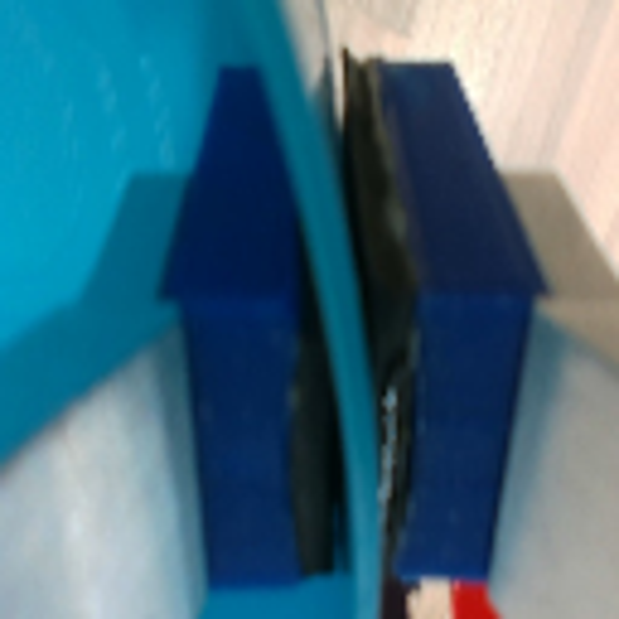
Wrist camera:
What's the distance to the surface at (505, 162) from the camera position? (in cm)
23.6 cm
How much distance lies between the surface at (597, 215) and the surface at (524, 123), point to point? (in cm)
4.4 cm
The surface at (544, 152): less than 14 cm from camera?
No
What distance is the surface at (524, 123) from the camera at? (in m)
0.231 m
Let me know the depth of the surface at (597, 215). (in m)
0.243 m
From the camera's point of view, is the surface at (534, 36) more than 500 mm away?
No
